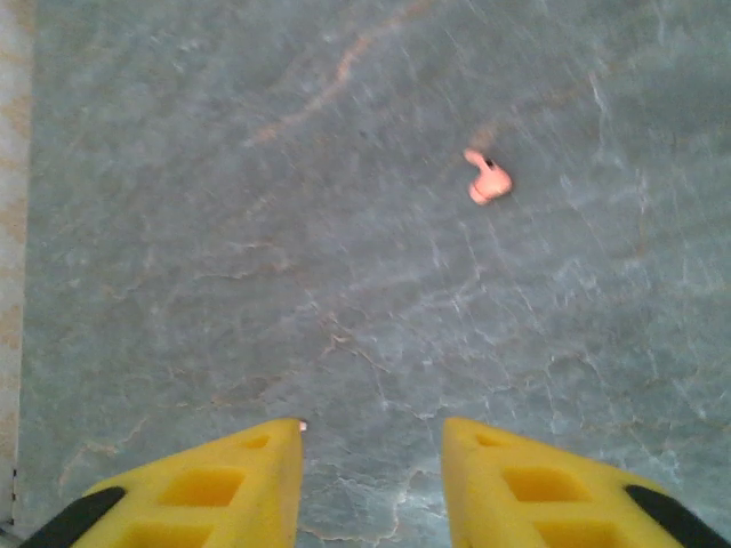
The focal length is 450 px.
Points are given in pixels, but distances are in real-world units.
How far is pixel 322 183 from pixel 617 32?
186mm

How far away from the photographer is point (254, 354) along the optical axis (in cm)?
33.1

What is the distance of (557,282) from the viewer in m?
0.227

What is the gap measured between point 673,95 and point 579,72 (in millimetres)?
44

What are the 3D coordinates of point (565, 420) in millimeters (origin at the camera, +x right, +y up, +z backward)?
(98, -75, -222)

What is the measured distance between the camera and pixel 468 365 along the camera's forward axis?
248 millimetres

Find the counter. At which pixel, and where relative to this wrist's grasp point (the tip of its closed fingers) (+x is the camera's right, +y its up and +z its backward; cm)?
(173, 228), offset (-17.1, 7.1, -29.1)

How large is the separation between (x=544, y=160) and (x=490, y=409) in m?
0.136

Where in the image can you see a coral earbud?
[488,178]

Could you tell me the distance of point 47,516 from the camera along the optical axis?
1.547 feet

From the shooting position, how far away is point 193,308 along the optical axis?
0.366m

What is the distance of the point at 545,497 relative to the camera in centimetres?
7.2

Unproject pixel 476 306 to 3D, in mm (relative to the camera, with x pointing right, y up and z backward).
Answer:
(59, -20, -248)

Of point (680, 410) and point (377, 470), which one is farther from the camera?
point (377, 470)

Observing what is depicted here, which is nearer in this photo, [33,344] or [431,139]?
[431,139]

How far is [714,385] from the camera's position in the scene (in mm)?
193

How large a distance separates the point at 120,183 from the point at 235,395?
0.799 ft

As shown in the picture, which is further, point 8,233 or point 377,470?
point 8,233

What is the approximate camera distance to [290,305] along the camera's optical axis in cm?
31.5
